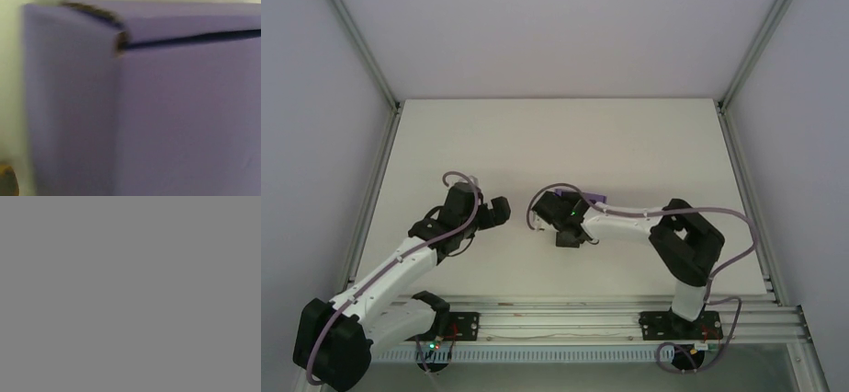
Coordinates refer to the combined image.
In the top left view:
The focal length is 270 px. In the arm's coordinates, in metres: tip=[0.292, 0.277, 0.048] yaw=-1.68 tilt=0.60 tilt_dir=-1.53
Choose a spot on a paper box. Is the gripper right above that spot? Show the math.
Paper box: pixel (200, 123)
Where the gripper would land: (150, 182)
Error right in the image ≈ 0.015 m
Error up in the image ≈ 0.023 m
Image right, in the arm's axes = (cos(yaw), sin(yaw)) = (cos(-1.68), sin(-1.68)) = (-0.109, -0.994)
Image up, in the arm's axes = (-sin(yaw), cos(yaw)) = (0.994, -0.109)
Move = error right × image right + error up × image up = 0.015 × (-0.109, -0.994) + 0.023 × (0.994, -0.109) = (0.021, -0.017) m
Target = tip + move = (0.292, 0.277) + (0.021, -0.017) = (0.313, 0.260) m
Length of the move = √(0.021² + (-0.017)²) = 0.027 m
Lined up (within 0.02 m)? 0.027 ≥ 0.02, so no
